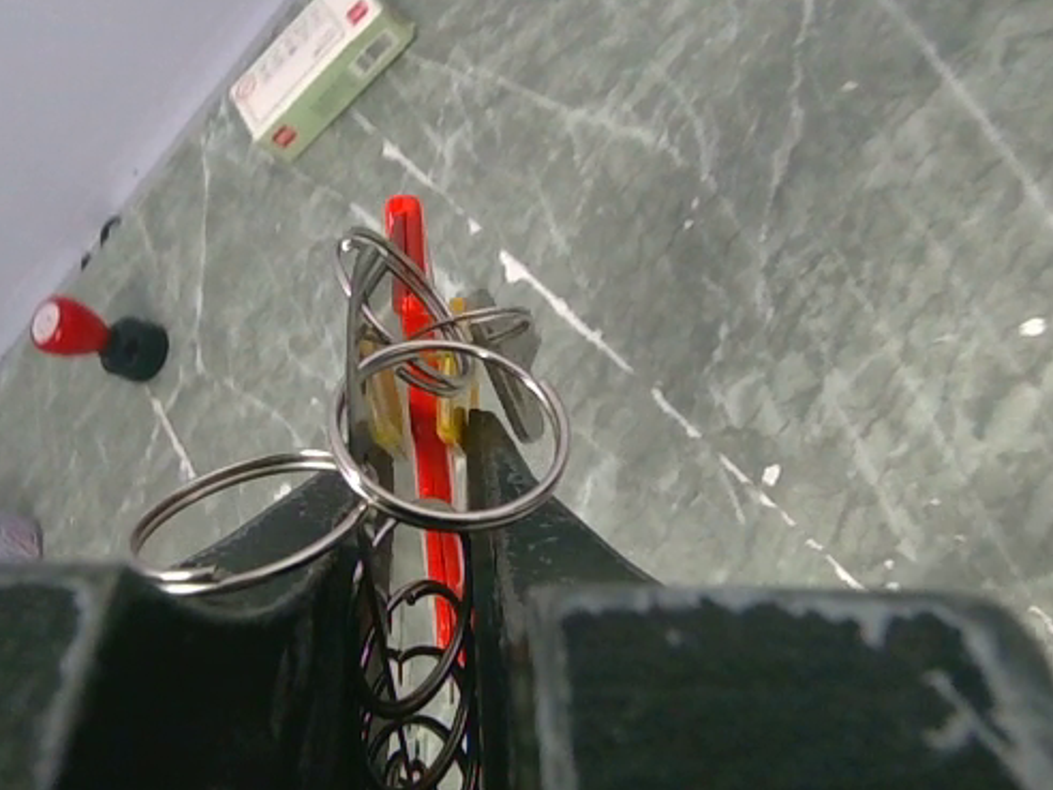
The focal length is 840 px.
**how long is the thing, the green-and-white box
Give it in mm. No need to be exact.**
109 mm

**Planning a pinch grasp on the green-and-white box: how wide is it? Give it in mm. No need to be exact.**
61 mm

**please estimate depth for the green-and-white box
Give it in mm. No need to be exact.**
490 mm

